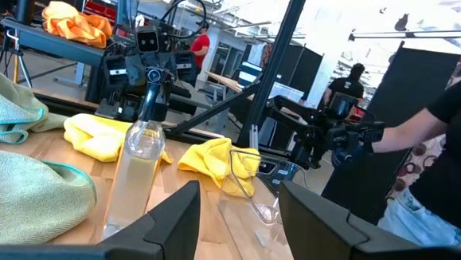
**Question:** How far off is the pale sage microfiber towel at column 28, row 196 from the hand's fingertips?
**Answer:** 31.8 cm from the fingertips.

